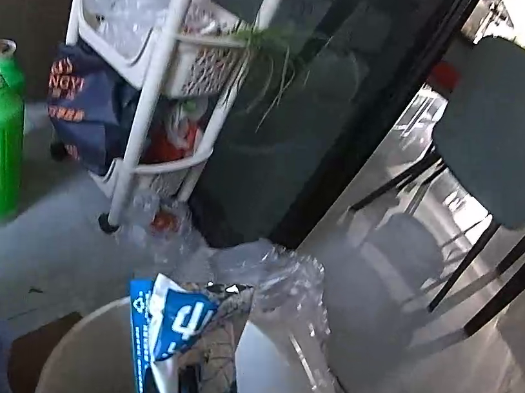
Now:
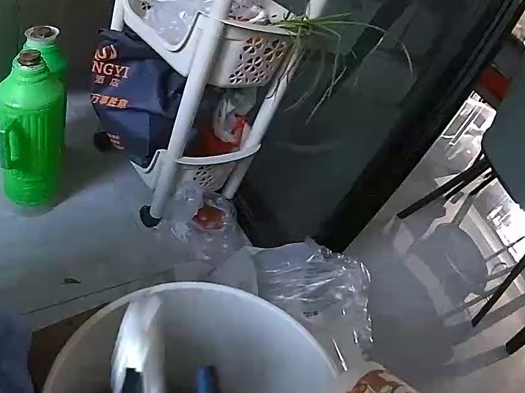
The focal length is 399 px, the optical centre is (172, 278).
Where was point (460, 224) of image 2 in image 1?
[414, 213]
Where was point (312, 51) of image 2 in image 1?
[261, 58]
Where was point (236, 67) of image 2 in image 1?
[188, 77]
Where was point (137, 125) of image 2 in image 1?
[93, 136]
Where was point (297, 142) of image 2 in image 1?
[249, 143]
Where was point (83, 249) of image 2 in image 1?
[46, 258]
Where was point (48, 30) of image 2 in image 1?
[5, 45]
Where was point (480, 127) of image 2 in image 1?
[432, 117]
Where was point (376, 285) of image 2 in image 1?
[331, 278]
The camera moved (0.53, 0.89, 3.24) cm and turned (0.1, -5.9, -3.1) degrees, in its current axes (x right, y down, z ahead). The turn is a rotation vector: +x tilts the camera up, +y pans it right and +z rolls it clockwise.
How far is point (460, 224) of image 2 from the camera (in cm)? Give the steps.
In image 1: (414, 213)
Lens distortion: too large to triangulate
Estimated depth ≈ 143.6 cm
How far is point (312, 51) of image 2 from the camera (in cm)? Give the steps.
In image 1: (261, 58)
Lens distortion: too large to triangulate
Estimated depth ≈ 57.8 cm
